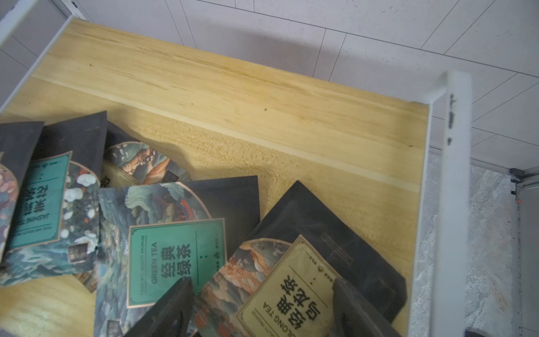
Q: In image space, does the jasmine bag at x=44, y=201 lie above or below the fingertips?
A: above
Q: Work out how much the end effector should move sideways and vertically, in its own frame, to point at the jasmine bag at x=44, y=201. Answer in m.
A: left by 0.126 metres, up by 0.029 metres
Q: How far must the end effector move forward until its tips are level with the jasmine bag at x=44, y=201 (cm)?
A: 2.8 centimetres
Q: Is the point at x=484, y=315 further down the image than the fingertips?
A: yes
